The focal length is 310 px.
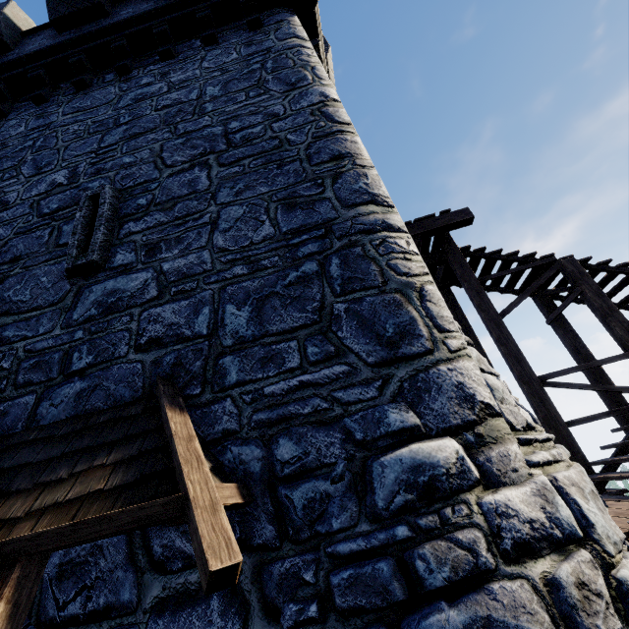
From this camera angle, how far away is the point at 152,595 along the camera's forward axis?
7.34 feet

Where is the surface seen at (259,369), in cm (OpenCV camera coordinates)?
(-51, 51, 292)

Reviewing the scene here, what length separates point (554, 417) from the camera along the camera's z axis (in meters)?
6.09

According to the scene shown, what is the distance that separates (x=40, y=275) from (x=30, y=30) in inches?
337

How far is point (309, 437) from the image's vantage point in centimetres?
254

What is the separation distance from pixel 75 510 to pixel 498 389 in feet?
10.8

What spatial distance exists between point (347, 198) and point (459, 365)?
2292 mm

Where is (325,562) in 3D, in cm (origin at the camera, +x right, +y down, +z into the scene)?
(8, 166, 210)

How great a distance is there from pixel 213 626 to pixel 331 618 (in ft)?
2.67

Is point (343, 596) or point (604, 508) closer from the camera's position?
point (343, 596)

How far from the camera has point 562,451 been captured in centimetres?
262

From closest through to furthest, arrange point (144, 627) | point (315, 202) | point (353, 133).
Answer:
point (144, 627) → point (315, 202) → point (353, 133)

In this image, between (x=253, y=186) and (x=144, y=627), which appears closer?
(x=144, y=627)

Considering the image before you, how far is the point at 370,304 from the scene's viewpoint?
9.91 feet

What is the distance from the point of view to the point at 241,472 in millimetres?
2516

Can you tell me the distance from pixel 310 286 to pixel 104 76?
7.90 m

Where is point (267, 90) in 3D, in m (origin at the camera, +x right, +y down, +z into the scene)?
(-0.80, -3.81, 5.36)

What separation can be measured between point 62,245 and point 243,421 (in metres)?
3.85

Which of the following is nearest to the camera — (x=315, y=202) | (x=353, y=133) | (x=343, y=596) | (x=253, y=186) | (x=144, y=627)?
(x=343, y=596)

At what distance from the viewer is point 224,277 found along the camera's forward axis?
354 cm

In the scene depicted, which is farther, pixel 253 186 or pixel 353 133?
pixel 353 133

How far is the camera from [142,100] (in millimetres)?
6105

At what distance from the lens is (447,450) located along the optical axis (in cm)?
222
